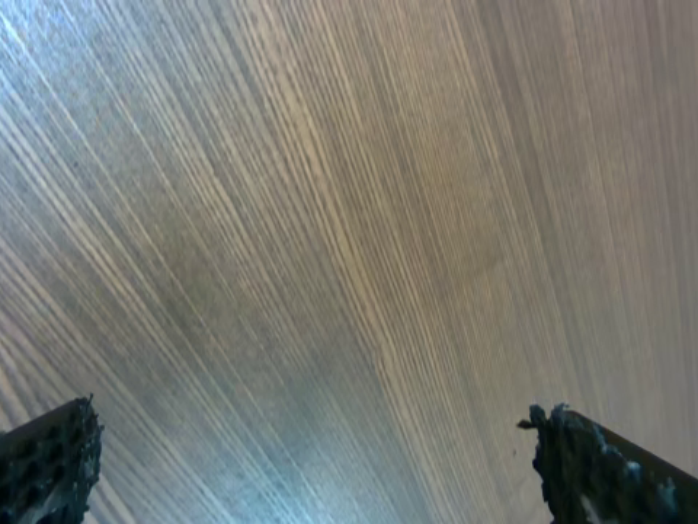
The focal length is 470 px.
Operator: Please give distance of pixel (480, 144) from pixel (285, 111). I need it in mm.
Robot: 111
Operator: From the camera, how far is pixel (618, 150) (mm)?
Robot: 316
Operator: Judging from the image, how far is pixel (303, 82) from pixel (618, 150) (mm)?
Robot: 234
Operator: How far does pixel (442, 213) lie from the point of view of this shot (mm)?
Robot: 241
Operator: Looking at this photo, what's the depth of pixel (480, 144) (mm)?
Robot: 247
Operator: For this photo, is pixel (431, 456) or pixel (285, 111) closer to the camera?
Robot: pixel (285, 111)
